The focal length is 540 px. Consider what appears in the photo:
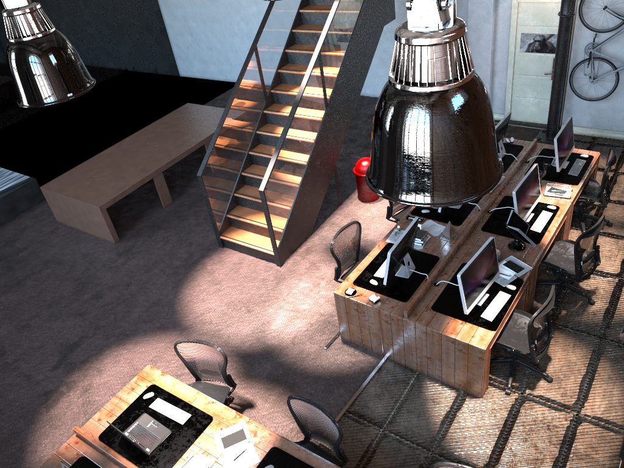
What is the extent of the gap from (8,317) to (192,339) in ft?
13.0

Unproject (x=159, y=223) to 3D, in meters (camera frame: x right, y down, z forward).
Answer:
(-2.57, -0.18, 9.14)

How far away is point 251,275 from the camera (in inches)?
301

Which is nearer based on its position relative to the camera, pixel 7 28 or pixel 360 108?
pixel 7 28

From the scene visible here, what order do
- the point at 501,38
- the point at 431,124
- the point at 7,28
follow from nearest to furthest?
the point at 431,124, the point at 7,28, the point at 501,38

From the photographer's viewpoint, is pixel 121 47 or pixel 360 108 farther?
pixel 121 47

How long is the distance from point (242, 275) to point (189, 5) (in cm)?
914

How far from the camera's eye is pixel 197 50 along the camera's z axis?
1455 cm

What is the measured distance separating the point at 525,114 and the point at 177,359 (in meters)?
7.61

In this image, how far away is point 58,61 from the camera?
2921 mm

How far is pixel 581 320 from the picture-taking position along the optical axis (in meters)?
6.12

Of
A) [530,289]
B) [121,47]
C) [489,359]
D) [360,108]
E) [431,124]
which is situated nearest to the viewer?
[431,124]

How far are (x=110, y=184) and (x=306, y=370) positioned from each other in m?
4.94

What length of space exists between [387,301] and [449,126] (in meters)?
4.37

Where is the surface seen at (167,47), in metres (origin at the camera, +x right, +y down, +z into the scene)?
(-3.98, -5.16, 14.94)

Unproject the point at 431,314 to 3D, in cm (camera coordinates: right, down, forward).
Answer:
(122, 82, 553)

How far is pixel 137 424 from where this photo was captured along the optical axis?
4920 mm

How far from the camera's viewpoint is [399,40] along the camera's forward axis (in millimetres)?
1525

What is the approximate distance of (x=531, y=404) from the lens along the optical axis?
211 inches

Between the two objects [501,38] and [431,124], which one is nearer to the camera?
[431,124]

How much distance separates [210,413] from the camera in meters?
4.93

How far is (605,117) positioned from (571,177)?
2.80 m

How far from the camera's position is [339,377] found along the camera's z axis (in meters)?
5.96
